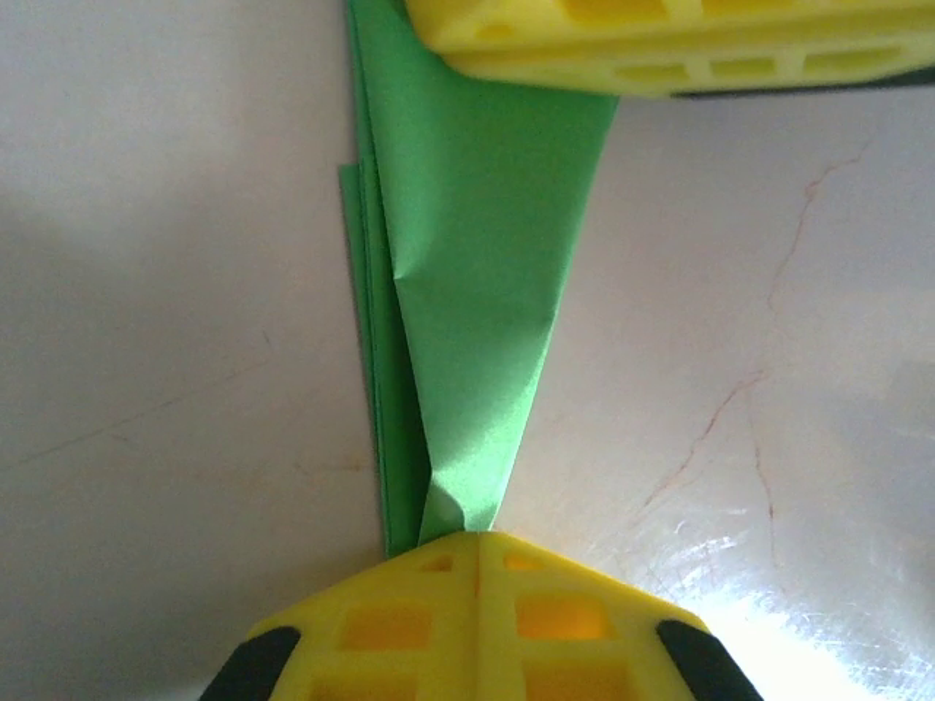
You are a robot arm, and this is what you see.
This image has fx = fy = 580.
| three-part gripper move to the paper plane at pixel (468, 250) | left 0.002 metres / up 0.048 metres / forward 0.014 metres |
